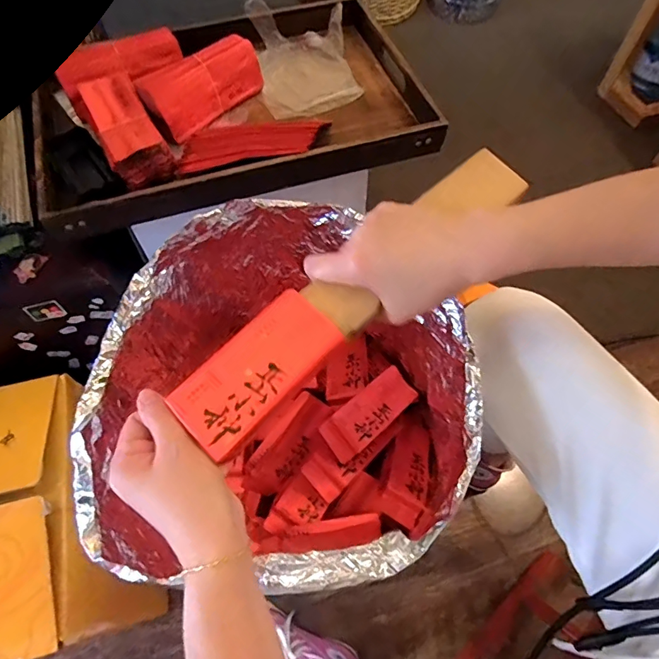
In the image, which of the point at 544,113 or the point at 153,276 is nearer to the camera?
the point at 153,276

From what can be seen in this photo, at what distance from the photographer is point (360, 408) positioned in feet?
1.836

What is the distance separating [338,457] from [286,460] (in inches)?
2.63

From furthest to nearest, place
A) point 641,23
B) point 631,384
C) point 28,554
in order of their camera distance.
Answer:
point 641,23 → point 28,554 → point 631,384

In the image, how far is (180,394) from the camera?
30.0 centimetres

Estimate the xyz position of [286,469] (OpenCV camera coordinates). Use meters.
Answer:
(-0.053, 0.175, 0.562)

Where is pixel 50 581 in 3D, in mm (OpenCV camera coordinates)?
(-282, 255, 455)

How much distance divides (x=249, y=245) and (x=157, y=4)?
3.895 ft

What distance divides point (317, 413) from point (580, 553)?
12.19 inches

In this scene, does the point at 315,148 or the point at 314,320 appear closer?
the point at 314,320

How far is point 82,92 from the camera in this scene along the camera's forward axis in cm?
54.0

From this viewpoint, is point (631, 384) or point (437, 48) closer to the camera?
point (631, 384)

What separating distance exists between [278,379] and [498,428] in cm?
27.0

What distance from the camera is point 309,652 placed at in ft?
2.016

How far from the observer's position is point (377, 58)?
2.105 feet

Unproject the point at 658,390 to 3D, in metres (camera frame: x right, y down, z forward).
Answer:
(0.691, 0.128, 0.947)

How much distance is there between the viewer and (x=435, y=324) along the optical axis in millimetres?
459

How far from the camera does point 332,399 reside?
0.603 metres

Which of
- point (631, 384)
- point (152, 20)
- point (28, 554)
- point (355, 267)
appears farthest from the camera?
point (152, 20)

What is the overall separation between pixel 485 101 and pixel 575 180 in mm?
403

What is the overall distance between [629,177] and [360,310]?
0.199 m

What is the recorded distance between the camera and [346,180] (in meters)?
0.621

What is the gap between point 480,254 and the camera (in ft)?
0.998
